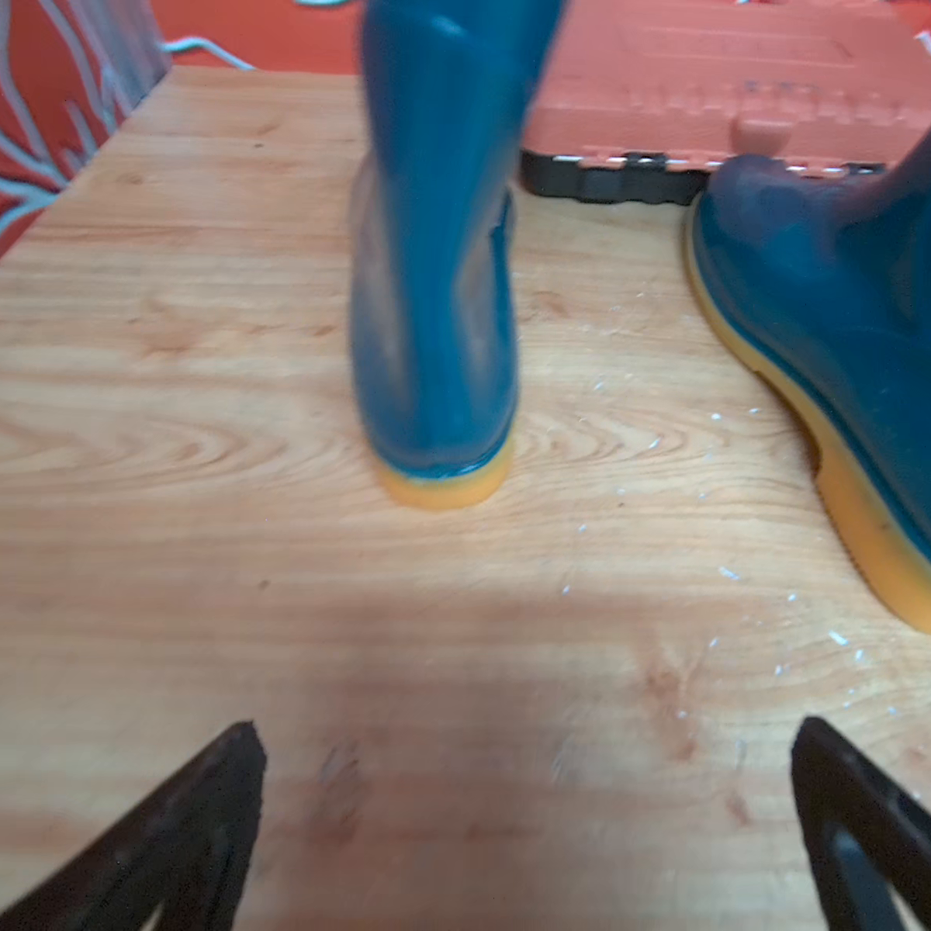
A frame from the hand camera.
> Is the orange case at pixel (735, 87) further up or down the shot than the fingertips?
up
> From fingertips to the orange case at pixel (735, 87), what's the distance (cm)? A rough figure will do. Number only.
33
